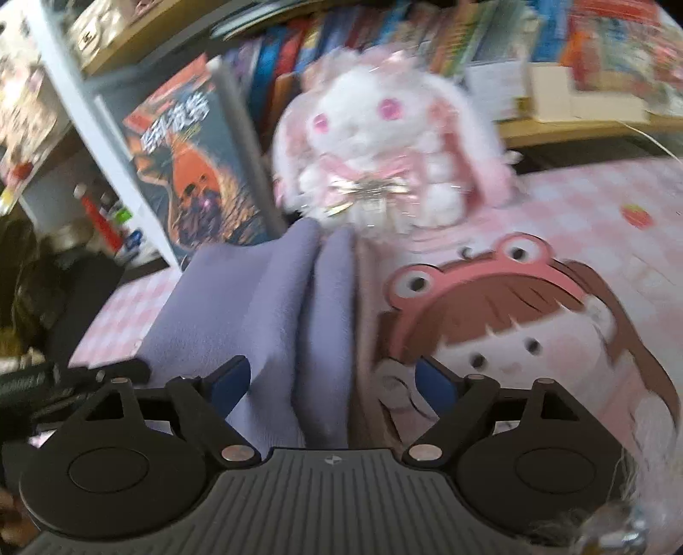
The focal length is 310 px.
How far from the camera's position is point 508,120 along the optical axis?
1.013 feet

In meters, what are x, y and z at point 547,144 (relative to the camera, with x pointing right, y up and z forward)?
(0.254, 0.164, 0.282)

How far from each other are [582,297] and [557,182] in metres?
0.16

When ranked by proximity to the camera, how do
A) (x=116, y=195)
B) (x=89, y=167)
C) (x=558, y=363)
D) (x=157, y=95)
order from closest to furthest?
(x=558, y=363) < (x=157, y=95) < (x=116, y=195) < (x=89, y=167)

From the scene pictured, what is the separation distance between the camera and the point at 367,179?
0.26 metres

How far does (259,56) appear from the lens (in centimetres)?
31.1

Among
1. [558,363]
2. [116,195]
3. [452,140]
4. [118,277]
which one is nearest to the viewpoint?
[558,363]

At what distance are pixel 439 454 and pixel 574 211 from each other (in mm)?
278

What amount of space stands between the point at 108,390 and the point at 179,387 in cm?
2.2

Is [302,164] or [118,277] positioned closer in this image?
[302,164]

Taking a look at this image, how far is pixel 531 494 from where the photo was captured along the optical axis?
0.127ft

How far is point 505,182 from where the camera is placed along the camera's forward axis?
233mm

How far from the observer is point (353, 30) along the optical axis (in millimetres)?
280

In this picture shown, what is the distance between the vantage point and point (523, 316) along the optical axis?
17.9cm

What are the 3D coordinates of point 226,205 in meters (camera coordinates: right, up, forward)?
(-0.109, 0.083, 0.316)

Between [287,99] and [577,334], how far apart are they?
36.9 centimetres

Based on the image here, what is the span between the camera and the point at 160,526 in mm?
33

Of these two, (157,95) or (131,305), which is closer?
(157,95)

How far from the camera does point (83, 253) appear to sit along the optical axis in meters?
0.51

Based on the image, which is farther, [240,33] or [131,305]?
[131,305]

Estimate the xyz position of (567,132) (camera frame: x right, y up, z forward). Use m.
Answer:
(0.275, 0.176, 0.262)

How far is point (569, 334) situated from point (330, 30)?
38.2 centimetres

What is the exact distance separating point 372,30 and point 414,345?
33.8 cm
